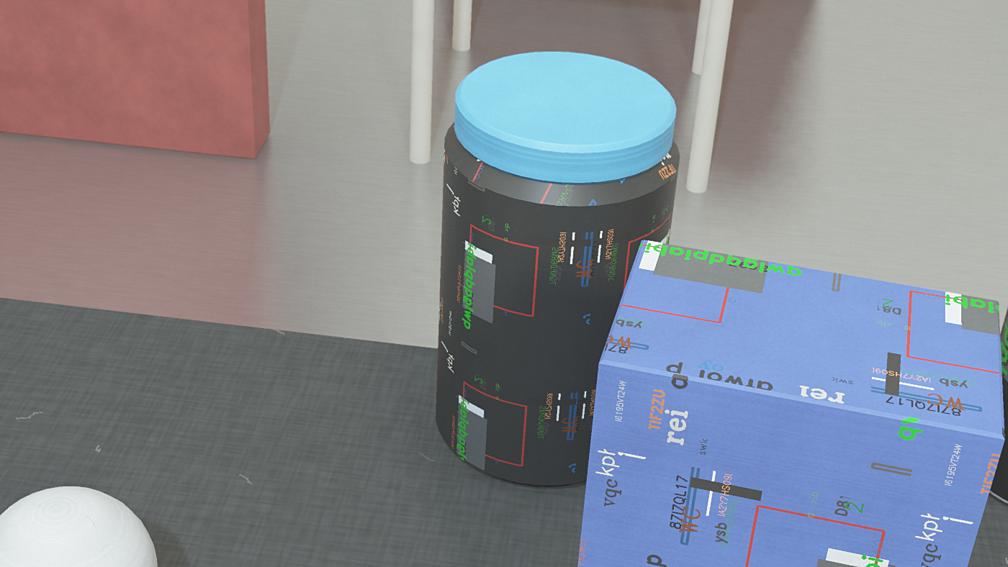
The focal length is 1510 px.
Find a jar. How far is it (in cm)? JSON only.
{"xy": [543, 251], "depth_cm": 50.5}
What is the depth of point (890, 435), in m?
0.35
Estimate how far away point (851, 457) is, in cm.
35.2
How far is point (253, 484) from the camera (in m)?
0.56
